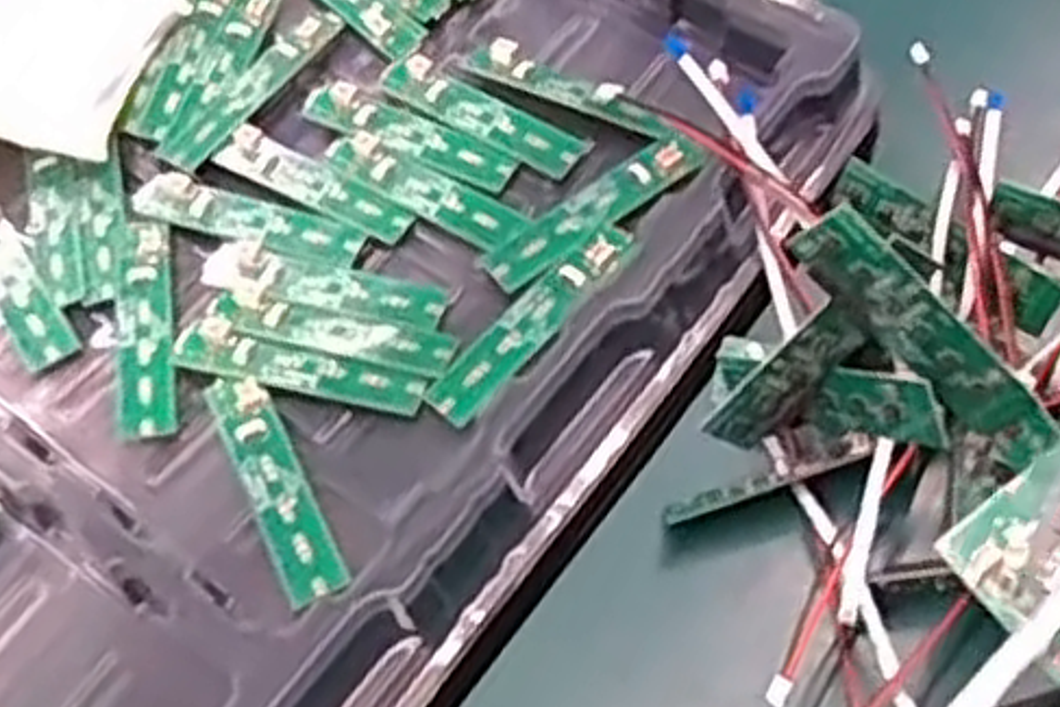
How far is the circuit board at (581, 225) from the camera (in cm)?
46.3
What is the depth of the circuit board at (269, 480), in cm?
41.6
